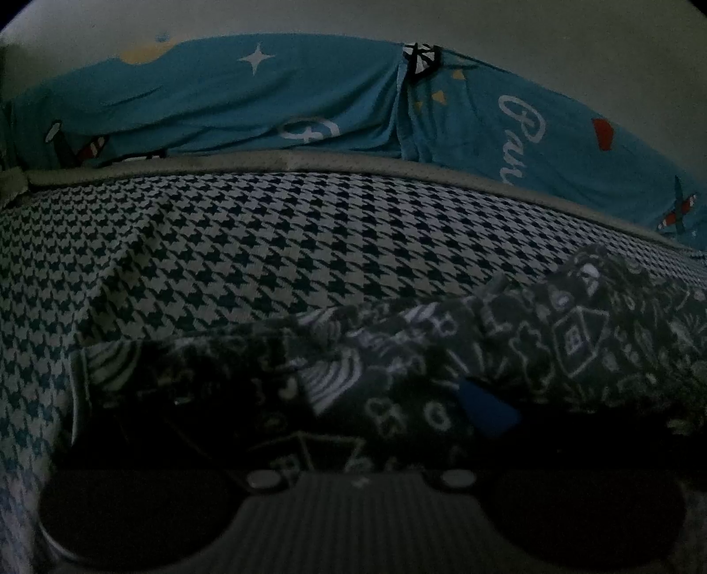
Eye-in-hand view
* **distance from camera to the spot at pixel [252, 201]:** 30 centimetres
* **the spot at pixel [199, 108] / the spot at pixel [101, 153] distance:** 18 centimetres
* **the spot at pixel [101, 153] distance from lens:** 33 centimetres
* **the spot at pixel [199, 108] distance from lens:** 33 centimetres
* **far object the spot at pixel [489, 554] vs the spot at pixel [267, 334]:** the spot at pixel [267, 334]
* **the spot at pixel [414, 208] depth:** 32 centimetres
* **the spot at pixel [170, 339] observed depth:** 14 centimetres
